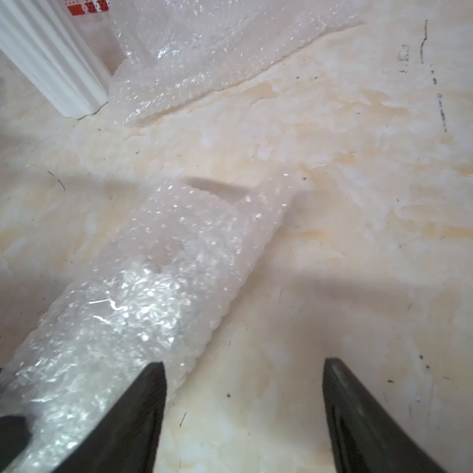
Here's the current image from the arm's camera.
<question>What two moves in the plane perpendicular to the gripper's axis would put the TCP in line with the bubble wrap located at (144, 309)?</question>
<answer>2.3 inches to the left; 0.8 inches down.</answer>
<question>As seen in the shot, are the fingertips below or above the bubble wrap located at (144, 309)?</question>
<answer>Below.</answer>
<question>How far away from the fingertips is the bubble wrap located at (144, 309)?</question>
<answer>~3.3 inches.</answer>
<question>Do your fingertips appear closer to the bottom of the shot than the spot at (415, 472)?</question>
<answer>No.</answer>
